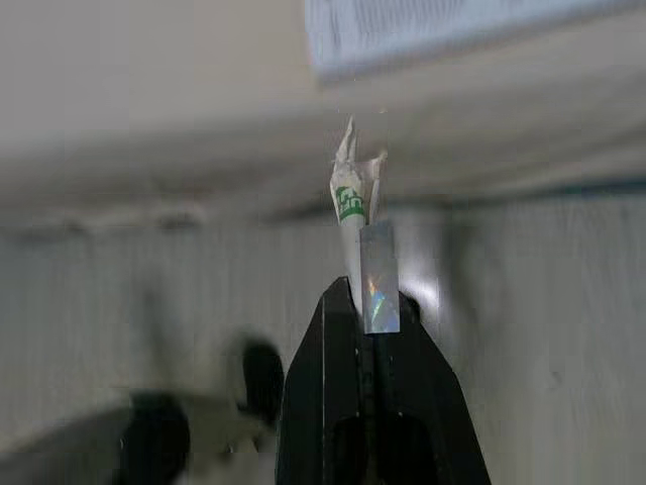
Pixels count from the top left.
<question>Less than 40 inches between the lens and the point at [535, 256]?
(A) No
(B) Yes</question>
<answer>B</answer>
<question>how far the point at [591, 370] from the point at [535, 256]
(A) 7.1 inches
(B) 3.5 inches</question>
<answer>A</answer>
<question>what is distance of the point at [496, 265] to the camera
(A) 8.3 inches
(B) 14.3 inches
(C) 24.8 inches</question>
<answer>C</answer>
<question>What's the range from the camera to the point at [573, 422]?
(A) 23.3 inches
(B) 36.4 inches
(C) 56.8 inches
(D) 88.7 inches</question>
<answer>A</answer>
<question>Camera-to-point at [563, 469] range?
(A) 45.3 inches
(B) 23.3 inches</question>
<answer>B</answer>
